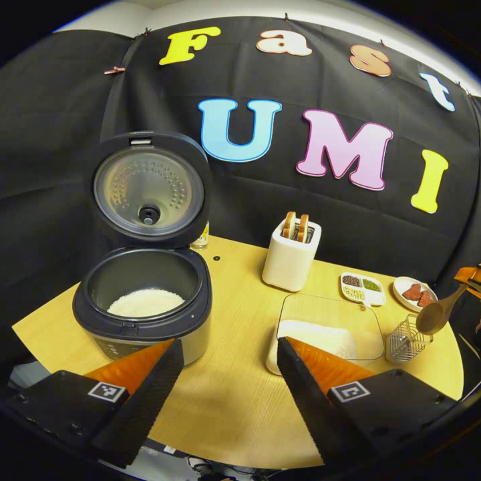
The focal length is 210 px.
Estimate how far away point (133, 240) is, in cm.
40.0
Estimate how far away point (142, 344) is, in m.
0.228
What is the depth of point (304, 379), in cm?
8.4
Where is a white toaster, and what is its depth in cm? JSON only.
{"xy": [292, 253], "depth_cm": 50.6}
